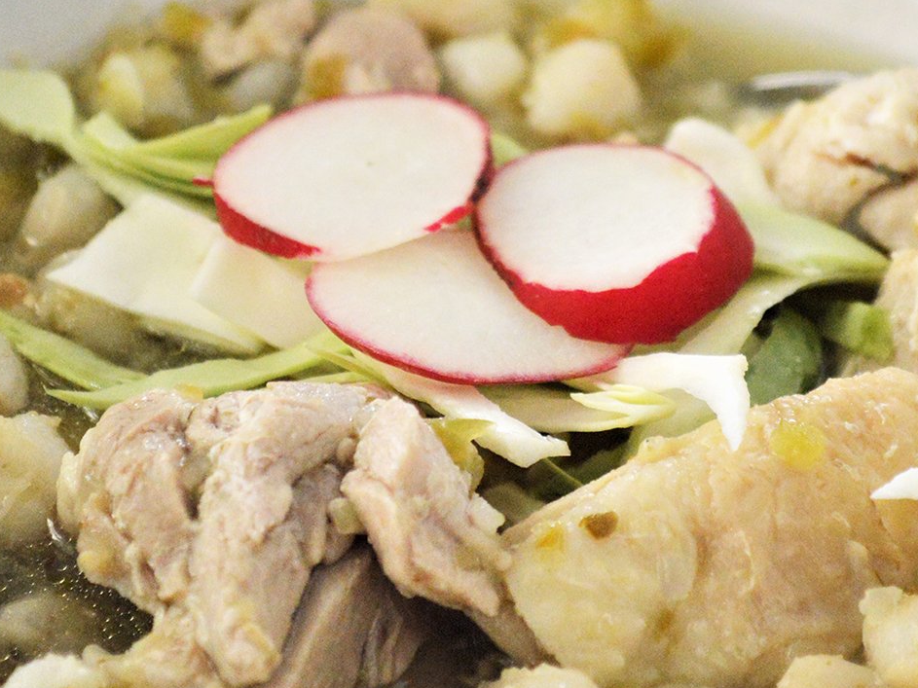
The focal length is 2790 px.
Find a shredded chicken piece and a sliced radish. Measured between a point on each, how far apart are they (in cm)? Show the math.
Shredded chicken piece: at (730, 543), depth ≈ 28.3 cm
Sliced radish: at (445, 315), depth ≈ 30.9 cm
Gap across the image ≈ 3.7 cm
Depth gap = 30.9 - 28.3 = 2.6 cm
Total distance = √(gap across the image² + depth gap²) = √(3.7² + 2.6²) = 4.5 cm
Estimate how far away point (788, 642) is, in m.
0.282
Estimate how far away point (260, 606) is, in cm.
27.1
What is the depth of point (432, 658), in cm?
28.4
